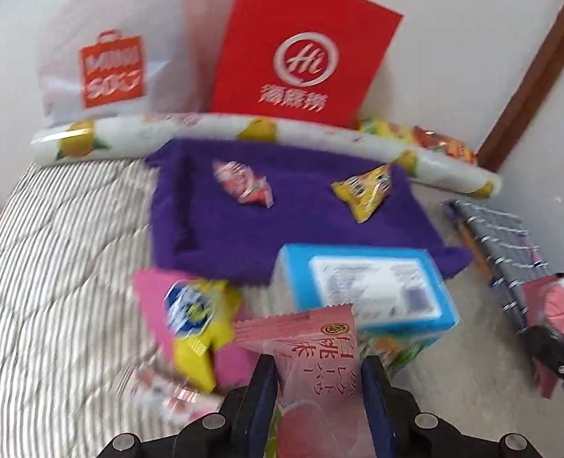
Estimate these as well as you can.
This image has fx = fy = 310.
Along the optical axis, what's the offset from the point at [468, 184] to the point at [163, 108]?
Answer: -16.5 cm
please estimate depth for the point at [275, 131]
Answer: 40.3 cm
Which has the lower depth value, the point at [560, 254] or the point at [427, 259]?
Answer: The point at [427, 259]
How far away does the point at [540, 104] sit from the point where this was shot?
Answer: 52.3 cm
